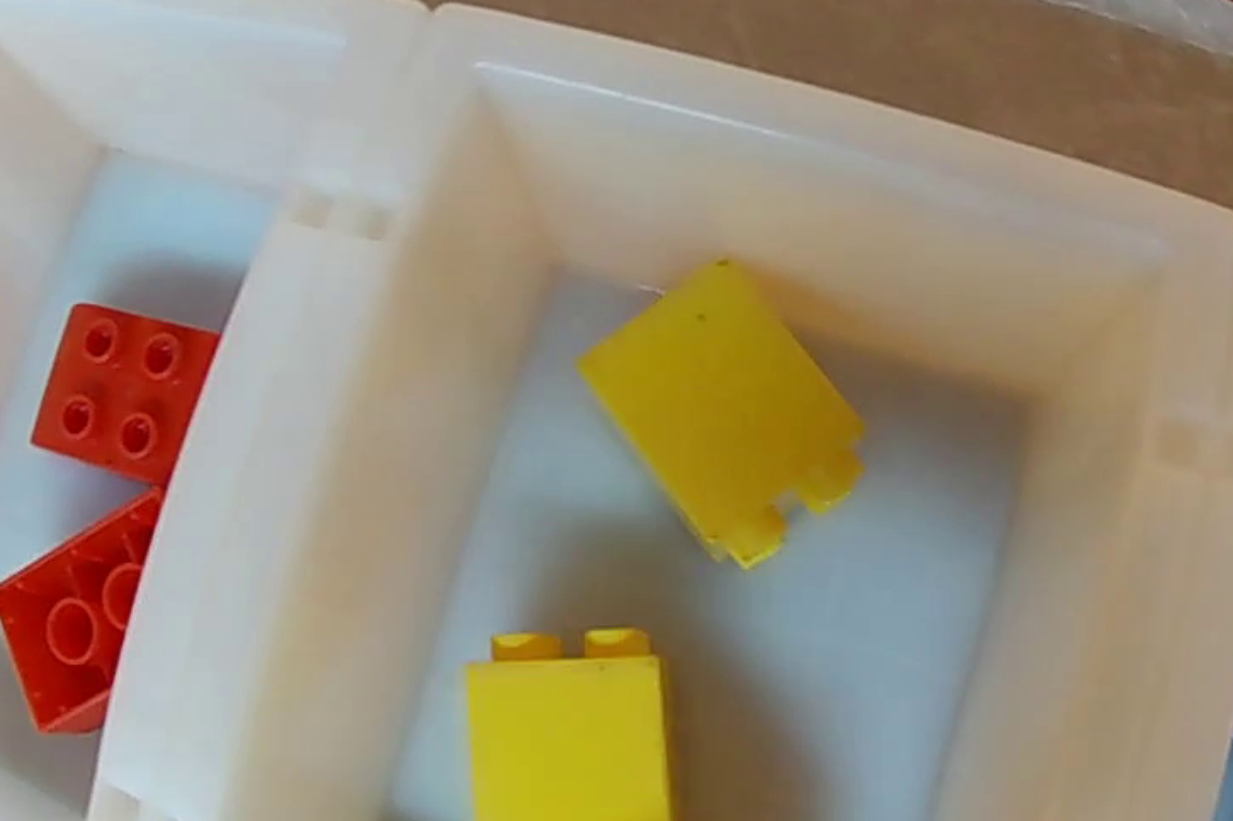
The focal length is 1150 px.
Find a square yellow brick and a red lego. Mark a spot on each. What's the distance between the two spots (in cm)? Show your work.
Square yellow brick: at (715, 393), depth ≈ 18.8 cm
Red lego: at (126, 381), depth ≈ 20.5 cm
Gap in the image plane ≈ 11.9 cm
Depth gap = 20.5 - 18.8 = 1.7 cm
Distance = sqrt(gap in the image plane^2 + depth gap^2) = sqrt(11.9^2 + 1.7^2) = 12.0 cm
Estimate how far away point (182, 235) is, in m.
0.232
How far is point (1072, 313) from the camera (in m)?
0.171
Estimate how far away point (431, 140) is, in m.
0.152
